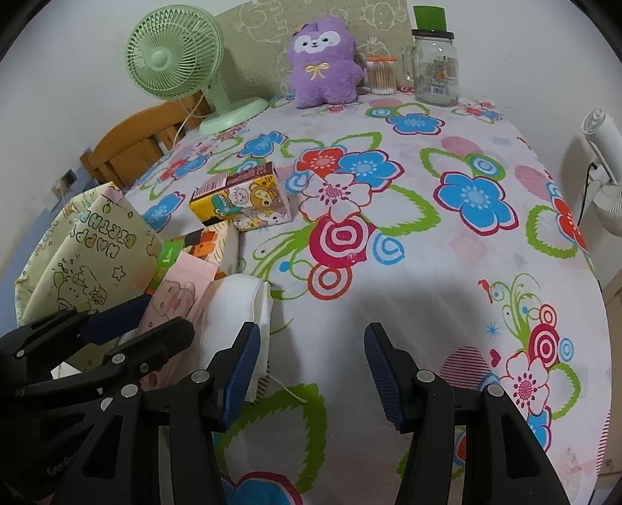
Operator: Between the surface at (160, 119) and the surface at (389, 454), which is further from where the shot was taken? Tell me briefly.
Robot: The surface at (160, 119), it's more distant.
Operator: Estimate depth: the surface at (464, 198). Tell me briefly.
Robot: Looks like 182 mm.
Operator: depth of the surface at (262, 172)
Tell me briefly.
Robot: Depth: 175 mm.
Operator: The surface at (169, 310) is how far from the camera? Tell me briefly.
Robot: It's roughly 128 mm from the lens.
